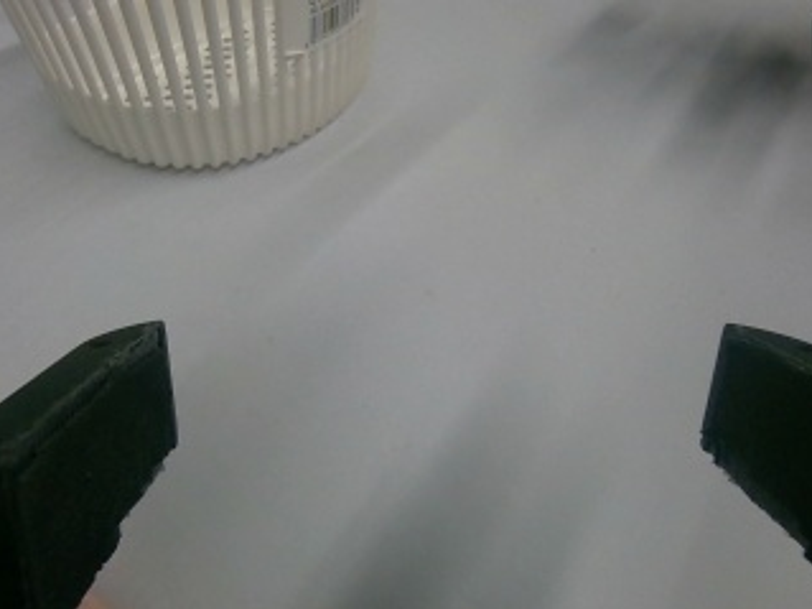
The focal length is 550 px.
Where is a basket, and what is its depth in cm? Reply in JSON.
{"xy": [192, 82], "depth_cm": 19.2}
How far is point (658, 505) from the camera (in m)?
0.167
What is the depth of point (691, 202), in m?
0.248
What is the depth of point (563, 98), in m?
0.286
